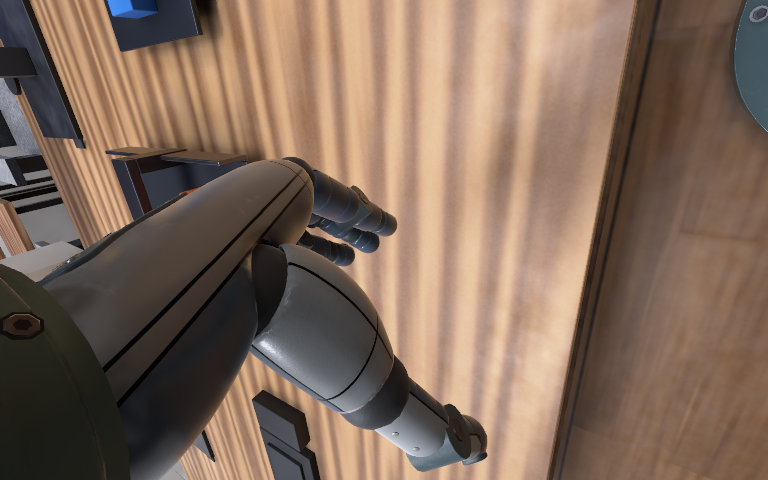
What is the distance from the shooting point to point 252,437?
2.880 ft

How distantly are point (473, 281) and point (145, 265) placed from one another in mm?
331

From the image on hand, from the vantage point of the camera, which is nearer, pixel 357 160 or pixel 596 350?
pixel 357 160

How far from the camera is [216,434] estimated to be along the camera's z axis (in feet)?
3.372

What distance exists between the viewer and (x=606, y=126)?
25.4cm

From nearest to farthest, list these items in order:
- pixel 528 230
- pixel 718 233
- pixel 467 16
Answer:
1. pixel 467 16
2. pixel 528 230
3. pixel 718 233

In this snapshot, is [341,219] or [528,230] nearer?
[341,219]

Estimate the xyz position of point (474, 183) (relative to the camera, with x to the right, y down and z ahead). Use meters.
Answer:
(0.082, -0.051, 0.323)

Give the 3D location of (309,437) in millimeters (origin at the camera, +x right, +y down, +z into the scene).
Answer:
(-146, 386, 700)

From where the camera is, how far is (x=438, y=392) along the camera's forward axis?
1.489ft

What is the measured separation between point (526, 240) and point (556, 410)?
18.9 centimetres

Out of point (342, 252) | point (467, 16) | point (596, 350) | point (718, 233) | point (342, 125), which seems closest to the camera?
point (342, 252)

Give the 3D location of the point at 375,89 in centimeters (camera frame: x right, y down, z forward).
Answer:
(-0.8, -14.4, 34.1)

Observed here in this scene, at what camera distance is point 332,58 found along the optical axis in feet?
1.161

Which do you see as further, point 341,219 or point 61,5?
point 61,5

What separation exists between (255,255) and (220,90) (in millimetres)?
465

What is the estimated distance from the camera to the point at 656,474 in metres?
1.151

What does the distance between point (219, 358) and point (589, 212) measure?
0.960 feet

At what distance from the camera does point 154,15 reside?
0.427m

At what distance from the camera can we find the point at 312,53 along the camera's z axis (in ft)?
1.196

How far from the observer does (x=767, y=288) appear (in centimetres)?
82.6

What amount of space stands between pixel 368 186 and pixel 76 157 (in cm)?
81.0

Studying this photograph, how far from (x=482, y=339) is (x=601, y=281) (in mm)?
815
